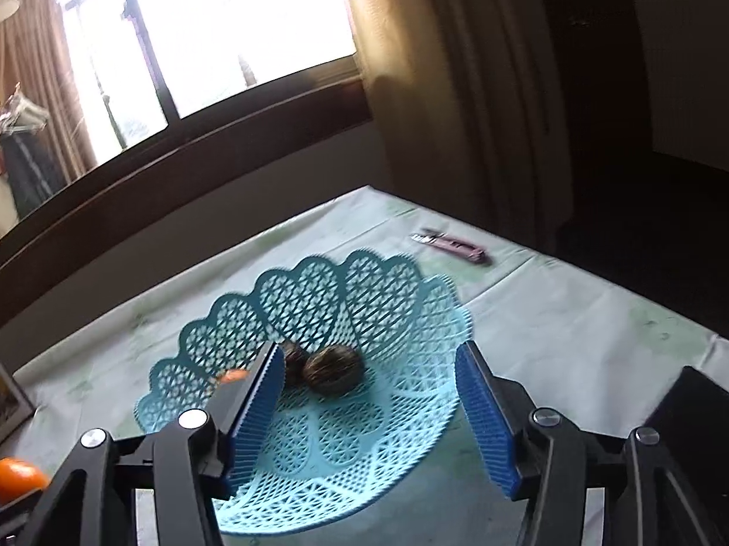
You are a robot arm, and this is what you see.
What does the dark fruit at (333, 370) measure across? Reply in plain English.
Probably around 1.5 inches.

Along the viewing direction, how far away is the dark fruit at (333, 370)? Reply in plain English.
Maybe 8.4 inches.

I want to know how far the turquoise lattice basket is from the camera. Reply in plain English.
The turquoise lattice basket sits about 7.2 inches away.

